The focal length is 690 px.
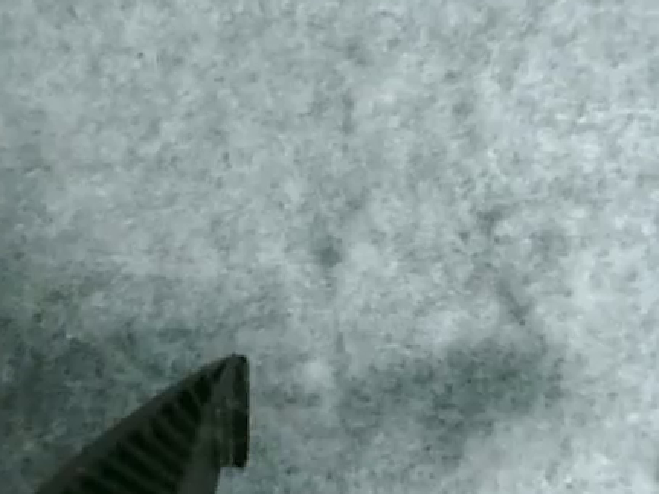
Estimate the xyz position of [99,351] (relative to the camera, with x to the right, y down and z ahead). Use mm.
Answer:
(-44, 20, 132)

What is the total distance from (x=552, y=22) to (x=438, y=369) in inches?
2.99

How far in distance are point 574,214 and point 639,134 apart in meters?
0.02

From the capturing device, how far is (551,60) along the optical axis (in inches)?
5.69

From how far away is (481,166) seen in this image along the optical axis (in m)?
0.14

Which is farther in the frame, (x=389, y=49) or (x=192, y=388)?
(x=389, y=49)

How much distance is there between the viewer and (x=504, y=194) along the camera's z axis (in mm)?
140

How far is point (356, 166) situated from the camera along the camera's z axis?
13.9 centimetres

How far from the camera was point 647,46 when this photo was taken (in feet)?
0.48

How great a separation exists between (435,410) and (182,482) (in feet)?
0.19

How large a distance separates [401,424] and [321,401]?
0.053ft

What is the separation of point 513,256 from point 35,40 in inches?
4.18

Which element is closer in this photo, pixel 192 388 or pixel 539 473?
pixel 192 388

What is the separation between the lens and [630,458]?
13.4 centimetres

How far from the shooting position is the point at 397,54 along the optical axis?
0.469 feet

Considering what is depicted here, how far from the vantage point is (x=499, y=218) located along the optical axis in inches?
5.48

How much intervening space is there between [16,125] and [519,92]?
10.3 cm

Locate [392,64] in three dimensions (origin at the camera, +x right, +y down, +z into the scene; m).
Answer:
(0.013, -0.038, 0.143)

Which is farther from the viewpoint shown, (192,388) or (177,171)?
(177,171)

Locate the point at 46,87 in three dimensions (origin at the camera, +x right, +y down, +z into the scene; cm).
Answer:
(-5.8, -3.2, 13.8)

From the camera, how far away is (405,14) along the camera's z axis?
144 millimetres
